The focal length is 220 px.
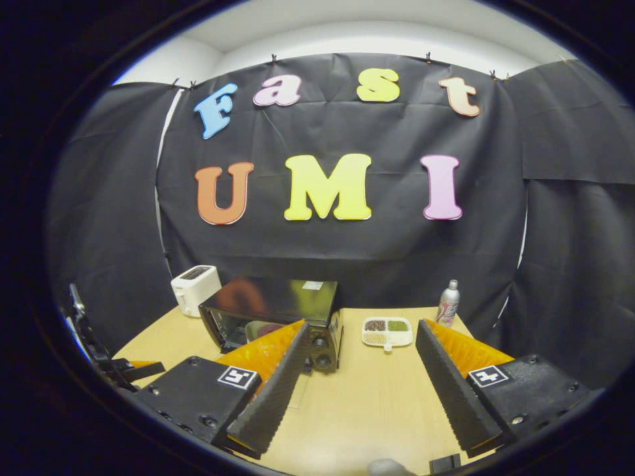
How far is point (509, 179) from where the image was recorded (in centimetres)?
58.7

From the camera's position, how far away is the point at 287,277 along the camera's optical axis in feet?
2.78

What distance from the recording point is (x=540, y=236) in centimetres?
49.2

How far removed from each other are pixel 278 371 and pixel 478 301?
101.4 cm

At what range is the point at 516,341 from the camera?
0.52 metres

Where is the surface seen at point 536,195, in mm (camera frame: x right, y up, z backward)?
(885, 219, -501)

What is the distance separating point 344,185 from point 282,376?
0.79m

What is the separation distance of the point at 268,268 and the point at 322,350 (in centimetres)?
50.4

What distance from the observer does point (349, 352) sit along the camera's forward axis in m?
0.53

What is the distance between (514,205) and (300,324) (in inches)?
38.40

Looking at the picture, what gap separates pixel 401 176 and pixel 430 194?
0.457ft

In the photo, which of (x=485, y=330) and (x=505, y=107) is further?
(x=485, y=330)

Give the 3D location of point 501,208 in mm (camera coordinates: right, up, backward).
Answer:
(745, 149, -626)

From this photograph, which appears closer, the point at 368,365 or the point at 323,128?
the point at 368,365

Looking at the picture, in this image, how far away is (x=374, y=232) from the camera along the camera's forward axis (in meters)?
0.80

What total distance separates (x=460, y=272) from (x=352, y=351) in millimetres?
581

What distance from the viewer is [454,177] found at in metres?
0.67

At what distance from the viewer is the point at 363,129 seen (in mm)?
745

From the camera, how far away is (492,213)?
25.40 inches

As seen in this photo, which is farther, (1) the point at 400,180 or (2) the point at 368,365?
(1) the point at 400,180

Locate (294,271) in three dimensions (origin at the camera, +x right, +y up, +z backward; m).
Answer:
(-0.098, -0.152, -0.848)
